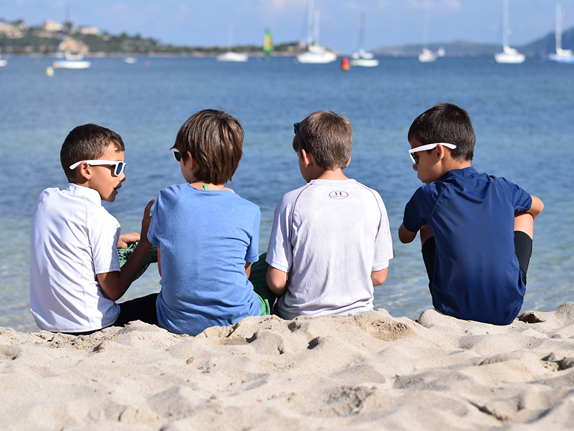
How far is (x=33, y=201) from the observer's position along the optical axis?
341 inches

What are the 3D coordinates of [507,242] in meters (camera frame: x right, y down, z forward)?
(1.16, 0.14, 2.98)

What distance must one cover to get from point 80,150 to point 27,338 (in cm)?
105

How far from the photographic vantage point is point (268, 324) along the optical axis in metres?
2.81

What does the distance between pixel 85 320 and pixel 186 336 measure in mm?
570

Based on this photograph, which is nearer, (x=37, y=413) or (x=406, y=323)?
(x=37, y=413)

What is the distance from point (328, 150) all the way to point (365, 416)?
4.93 feet

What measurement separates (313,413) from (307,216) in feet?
3.74

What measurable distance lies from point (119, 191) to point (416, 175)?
5503 millimetres

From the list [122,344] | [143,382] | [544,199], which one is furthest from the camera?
[544,199]

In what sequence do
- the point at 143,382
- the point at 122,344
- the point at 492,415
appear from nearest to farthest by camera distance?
the point at 492,415, the point at 143,382, the point at 122,344

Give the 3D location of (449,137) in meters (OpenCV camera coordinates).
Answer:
(0.92, -0.44, 3.21)

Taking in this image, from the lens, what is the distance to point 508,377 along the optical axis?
2262 millimetres

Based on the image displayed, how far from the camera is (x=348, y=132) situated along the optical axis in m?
3.09

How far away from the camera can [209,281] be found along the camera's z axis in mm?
2794

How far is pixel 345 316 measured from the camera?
2.88 m

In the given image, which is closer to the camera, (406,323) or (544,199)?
(406,323)

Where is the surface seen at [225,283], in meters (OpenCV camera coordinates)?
(-0.31, 0.34, 2.82)

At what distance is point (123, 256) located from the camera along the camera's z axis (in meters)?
3.23

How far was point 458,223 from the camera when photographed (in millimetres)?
2973

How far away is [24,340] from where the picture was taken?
2.96m

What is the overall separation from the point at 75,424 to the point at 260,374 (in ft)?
2.42

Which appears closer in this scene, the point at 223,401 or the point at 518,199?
the point at 223,401
